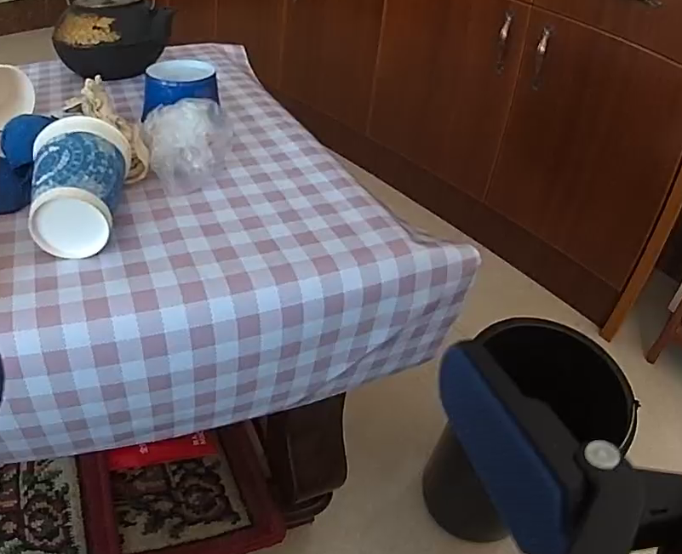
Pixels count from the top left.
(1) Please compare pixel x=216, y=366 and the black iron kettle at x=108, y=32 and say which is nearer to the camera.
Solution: pixel x=216, y=366
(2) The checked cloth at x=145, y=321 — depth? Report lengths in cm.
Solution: about 28.5 centimeters
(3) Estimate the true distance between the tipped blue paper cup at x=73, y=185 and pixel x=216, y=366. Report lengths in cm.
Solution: about 14.4 centimeters
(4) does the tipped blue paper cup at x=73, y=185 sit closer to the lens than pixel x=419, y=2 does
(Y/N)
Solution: Y
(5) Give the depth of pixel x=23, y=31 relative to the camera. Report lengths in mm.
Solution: about 2146 millimeters
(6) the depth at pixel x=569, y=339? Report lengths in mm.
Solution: about 657 millimeters
